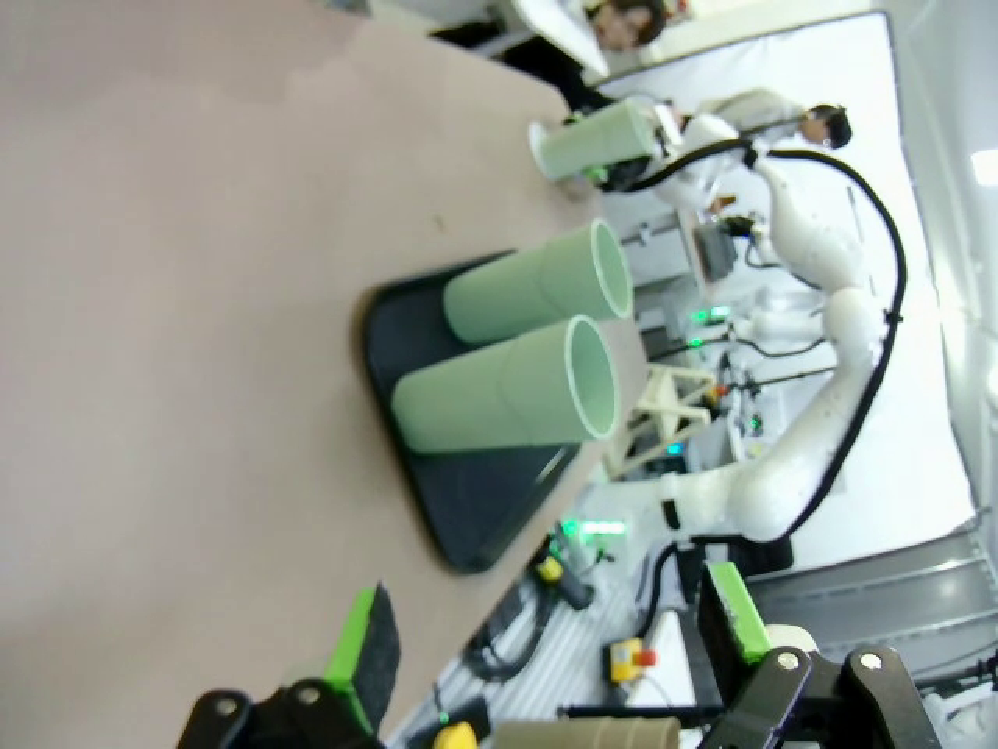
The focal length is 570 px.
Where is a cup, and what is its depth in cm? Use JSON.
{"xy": [535, 389], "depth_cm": 36.9}
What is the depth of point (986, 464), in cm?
324.1
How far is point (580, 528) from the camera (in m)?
0.987
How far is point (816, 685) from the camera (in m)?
0.090
